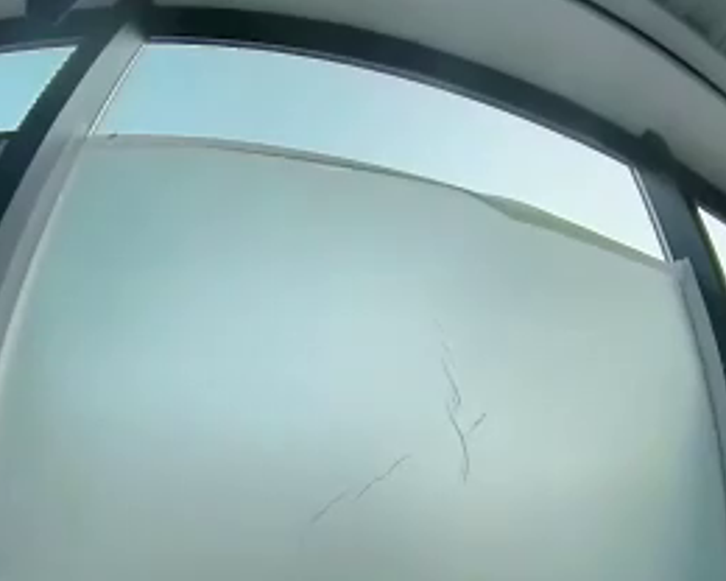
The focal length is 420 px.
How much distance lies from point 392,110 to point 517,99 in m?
0.49

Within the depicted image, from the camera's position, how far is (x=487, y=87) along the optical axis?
4.536ft

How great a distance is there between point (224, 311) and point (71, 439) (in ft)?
1.07

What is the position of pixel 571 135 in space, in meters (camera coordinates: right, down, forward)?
(0.693, -0.561, 1.441)

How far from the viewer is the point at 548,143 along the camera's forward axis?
1373 mm

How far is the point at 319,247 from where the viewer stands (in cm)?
83.9

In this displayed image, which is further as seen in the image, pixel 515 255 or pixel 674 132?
pixel 674 132

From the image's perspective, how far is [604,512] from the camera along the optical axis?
692 mm

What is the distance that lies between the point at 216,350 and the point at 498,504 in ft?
1.80

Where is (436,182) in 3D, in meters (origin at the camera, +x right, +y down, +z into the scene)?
(0.171, -0.255, 1.036)

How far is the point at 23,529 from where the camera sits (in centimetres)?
42.9

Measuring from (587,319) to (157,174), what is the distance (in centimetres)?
98.3

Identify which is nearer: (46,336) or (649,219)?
(46,336)

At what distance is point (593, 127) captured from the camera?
4.865ft

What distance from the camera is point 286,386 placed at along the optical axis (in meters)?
0.66

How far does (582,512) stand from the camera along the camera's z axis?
67.8cm

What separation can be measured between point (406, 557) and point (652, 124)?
1.73 meters

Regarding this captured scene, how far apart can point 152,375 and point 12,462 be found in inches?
10.25

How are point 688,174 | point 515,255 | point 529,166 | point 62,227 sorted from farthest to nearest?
point 688,174
point 529,166
point 515,255
point 62,227

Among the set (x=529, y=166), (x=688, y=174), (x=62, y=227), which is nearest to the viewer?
(x=62, y=227)

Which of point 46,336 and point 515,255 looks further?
point 515,255

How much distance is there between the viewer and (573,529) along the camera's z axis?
65.4 cm

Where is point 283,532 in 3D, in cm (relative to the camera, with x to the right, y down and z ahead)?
(-11.7, 34.3, 52.9)
